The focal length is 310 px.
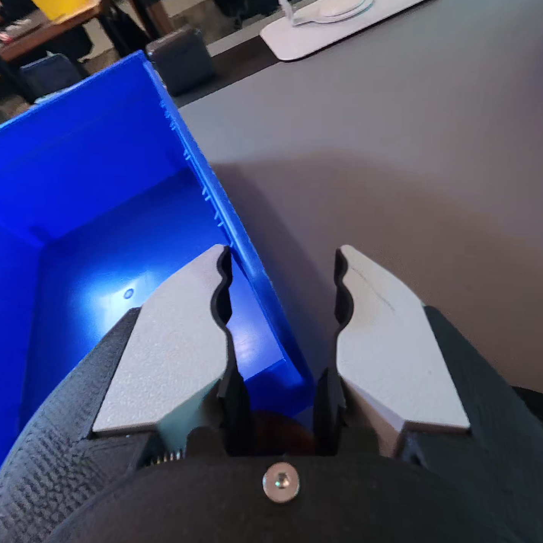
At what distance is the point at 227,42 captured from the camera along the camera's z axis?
517mm

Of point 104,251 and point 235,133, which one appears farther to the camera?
point 235,133

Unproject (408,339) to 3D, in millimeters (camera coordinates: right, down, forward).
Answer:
(36, 18, 79)

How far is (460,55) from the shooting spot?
0.946ft

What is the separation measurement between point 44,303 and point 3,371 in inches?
2.73

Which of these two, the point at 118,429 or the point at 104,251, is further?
the point at 104,251

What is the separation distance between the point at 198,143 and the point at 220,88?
0.124 metres

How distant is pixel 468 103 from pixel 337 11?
0.284m

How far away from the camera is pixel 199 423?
6.8 centimetres

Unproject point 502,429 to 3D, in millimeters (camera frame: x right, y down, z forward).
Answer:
(46, 31, 58)

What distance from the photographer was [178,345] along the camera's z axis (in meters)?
0.080

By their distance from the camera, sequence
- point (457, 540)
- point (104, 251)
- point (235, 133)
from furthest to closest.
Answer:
1. point (235, 133)
2. point (104, 251)
3. point (457, 540)

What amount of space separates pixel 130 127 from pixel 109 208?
0.090 metres

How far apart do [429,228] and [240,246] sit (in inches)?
5.67

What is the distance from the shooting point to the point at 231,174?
0.985 ft

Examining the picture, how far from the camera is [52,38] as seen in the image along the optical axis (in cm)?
133.2

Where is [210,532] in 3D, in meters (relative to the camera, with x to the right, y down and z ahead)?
(-0.009, 0.037, 0.044)

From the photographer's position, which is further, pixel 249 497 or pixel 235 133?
pixel 235 133

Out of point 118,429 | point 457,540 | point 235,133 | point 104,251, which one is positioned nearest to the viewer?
point 457,540

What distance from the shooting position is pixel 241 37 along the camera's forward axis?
51.0 centimetres

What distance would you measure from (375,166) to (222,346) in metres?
0.216

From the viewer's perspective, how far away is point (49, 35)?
1276 mm

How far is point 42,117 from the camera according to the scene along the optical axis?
261 mm
